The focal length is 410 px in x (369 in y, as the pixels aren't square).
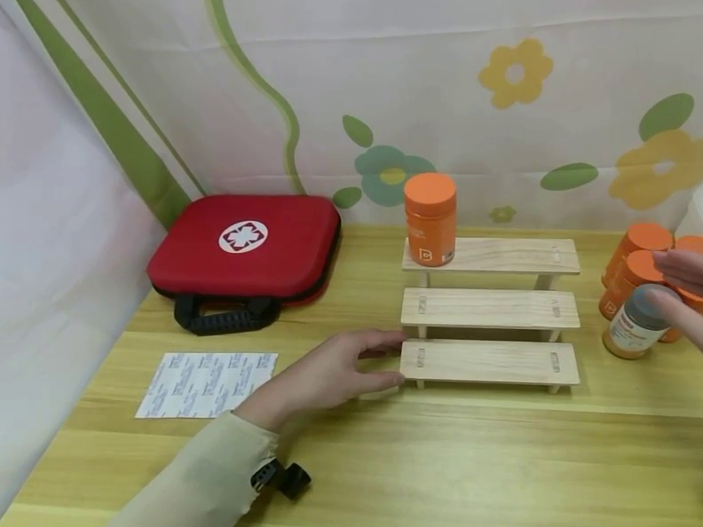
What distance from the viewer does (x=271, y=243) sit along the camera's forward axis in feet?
2.007

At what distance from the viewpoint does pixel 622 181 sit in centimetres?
53.1

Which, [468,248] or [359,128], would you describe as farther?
[359,128]

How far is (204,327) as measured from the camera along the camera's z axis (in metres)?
0.591

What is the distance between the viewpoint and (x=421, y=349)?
18.79 inches

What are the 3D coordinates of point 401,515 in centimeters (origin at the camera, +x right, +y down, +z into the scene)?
(5.0, 27.8, 40.7)

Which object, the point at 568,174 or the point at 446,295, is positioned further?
the point at 568,174

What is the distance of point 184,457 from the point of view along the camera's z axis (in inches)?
14.93

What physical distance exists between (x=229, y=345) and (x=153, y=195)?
0.892ft

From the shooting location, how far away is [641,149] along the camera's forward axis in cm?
48.7

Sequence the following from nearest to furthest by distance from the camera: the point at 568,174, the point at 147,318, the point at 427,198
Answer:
the point at 427,198
the point at 568,174
the point at 147,318

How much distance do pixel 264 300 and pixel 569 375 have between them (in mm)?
389

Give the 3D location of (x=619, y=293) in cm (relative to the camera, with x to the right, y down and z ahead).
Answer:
(32.5, 4.0, 45.3)

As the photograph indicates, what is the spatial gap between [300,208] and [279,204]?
3.8 cm

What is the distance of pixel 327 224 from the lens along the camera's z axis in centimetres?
62.8

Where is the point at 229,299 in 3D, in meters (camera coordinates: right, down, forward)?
(-0.156, 0.052, 0.580)

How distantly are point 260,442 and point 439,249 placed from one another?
0.261m

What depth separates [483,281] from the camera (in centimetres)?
55.1

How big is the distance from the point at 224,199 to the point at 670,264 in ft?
2.066

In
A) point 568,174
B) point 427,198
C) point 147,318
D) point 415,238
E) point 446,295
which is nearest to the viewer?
point 427,198

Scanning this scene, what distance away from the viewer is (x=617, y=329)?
0.436 meters

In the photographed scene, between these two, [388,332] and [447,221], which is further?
[388,332]

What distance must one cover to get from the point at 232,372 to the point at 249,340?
5.0 centimetres
